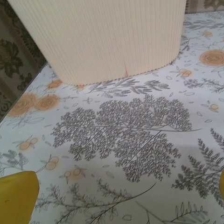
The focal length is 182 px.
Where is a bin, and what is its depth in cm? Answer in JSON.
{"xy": [100, 38], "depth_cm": 20.5}
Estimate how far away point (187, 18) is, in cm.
34.5
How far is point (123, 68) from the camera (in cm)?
24.3
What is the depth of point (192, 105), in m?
0.205
